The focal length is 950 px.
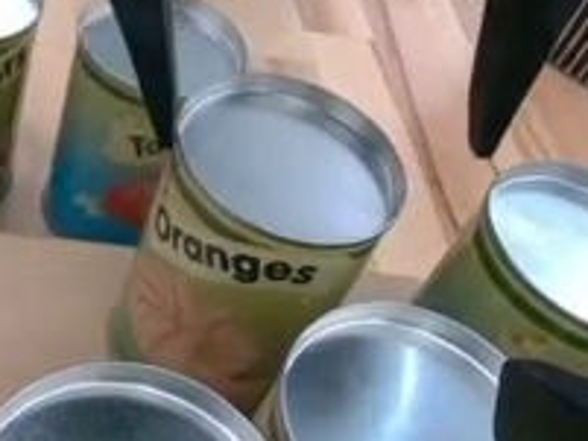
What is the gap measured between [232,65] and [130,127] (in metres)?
0.05

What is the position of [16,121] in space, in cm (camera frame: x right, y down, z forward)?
(-11.6, -4.1, 38.1)

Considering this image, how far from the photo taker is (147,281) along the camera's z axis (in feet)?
0.93

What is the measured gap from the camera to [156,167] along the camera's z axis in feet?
1.20

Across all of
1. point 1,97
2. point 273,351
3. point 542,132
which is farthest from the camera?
point 542,132

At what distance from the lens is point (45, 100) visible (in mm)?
458

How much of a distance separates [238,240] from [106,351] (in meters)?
0.10

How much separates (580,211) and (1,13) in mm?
213

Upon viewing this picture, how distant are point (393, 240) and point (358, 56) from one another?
0.480ft

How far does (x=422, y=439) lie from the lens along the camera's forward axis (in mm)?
226

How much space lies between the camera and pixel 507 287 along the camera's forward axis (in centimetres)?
27.2

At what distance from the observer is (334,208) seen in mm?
267

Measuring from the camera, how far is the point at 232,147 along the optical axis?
266mm

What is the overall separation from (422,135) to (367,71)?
0.06 m

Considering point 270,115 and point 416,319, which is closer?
point 416,319

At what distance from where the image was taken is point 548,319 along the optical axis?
26.9cm

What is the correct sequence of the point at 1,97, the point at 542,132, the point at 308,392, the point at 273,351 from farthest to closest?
the point at 542,132, the point at 1,97, the point at 273,351, the point at 308,392

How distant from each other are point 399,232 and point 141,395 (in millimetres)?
287

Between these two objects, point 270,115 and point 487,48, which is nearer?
point 487,48

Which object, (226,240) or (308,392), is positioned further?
(226,240)

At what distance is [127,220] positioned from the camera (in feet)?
1.26

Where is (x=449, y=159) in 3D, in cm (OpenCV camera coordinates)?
(8.1, -3.3, 53.6)

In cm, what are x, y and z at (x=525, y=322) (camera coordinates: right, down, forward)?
(6.1, 2.8, 27.3)
